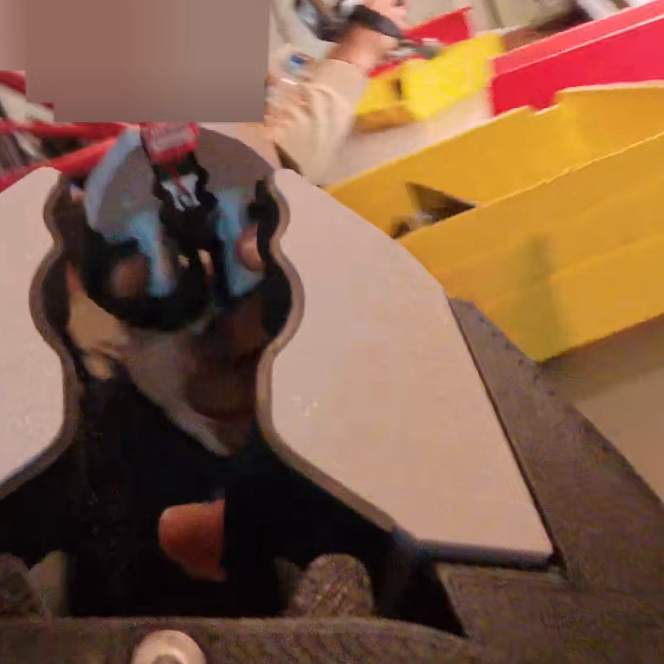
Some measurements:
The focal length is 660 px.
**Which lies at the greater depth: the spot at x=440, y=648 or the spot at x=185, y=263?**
The spot at x=185, y=263 is farther.

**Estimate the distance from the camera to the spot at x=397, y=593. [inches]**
Close to 2.9 in.

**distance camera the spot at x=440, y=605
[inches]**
The spot at x=440, y=605 sits about 2.7 in away.

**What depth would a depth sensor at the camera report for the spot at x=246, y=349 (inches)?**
9.0 in from the camera.

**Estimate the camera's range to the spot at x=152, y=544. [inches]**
11.8 in, roughly.

